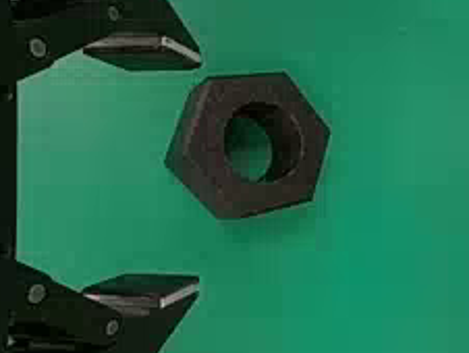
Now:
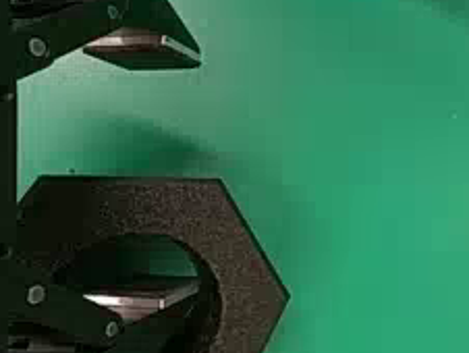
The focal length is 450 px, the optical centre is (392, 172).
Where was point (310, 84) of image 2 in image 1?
[306, 17]
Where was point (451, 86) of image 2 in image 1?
[393, 7]
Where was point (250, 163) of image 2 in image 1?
[282, 70]
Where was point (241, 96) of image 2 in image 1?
[268, 30]
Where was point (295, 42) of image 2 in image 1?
out of view
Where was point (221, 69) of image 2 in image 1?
[253, 14]
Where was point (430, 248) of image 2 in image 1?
[397, 114]
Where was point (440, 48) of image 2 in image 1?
out of view
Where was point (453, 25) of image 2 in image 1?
out of view
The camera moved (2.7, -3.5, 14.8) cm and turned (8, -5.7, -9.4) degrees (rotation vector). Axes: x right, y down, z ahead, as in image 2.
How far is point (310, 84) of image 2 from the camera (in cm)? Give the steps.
Match in image 1: (306, 17)
Lens distortion: small
Without the rotation = (306, 17) rotated by (-8, 5.7, 9.4) degrees = (374, 78)
Parallax in x = 374 - 310 = 64 px
Pixels from centre = 374 - 392 = -18 px
Depth = (focal length * move right - pixels from centre * move ahead) / parallax = (450 * 2.7 - (-18) * 14.8) / 64 = (1215 - (-266.4)) / 64 = 1481.4 / 64 = 23.1 cm
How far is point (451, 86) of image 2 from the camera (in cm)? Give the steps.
Match in image 1: (393, 7)
Lens distortion: small
Without the rotation = (393, 7) rotated by (-8, 5.7, 9.4) degrees = (458, 80)
Parallax in x = 458 - 451 = 7 px, too small to triangulate
Estimated depth: about 27.5 cm
